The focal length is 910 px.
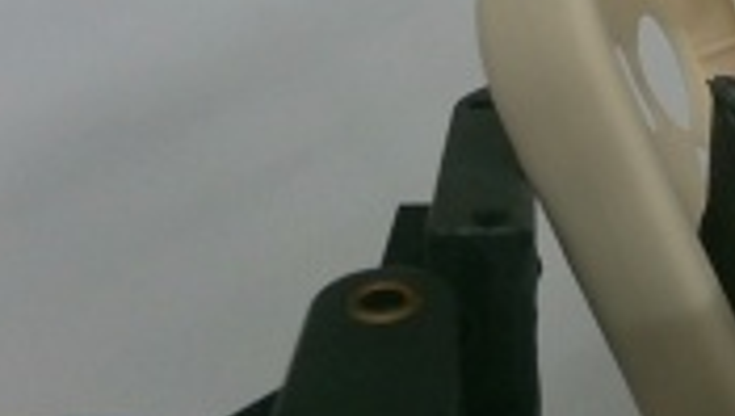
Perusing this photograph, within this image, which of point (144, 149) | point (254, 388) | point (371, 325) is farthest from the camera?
point (144, 149)

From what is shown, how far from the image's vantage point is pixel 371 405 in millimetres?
65

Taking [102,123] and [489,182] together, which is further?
[102,123]

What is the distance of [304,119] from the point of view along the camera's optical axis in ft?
0.84

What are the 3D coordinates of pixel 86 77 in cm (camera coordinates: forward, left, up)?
(25.7, 7.3, 3.5)

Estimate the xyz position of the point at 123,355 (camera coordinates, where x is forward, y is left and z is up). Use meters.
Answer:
(0.230, 0.054, -0.033)

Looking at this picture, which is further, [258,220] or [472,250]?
[258,220]

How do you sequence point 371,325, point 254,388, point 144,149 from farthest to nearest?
point 144,149, point 254,388, point 371,325

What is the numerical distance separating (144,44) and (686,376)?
0.693 ft

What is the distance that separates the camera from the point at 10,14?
263 mm

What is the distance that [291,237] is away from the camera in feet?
0.80

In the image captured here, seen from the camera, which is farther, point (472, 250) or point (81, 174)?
point (81, 174)

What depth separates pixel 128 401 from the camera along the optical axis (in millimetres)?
226

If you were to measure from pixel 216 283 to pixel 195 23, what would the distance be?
7.7 centimetres

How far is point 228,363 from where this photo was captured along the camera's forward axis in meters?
0.23

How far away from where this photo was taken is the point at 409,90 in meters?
0.26

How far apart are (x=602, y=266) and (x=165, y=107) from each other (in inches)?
7.48

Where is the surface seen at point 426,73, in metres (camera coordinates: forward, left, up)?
(0.266, -0.017, 0.039)

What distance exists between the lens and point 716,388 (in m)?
0.08

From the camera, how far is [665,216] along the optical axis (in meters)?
0.08

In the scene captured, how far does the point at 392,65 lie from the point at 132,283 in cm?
9.1

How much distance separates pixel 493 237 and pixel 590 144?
13 mm

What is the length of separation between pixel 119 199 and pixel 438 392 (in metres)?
0.19
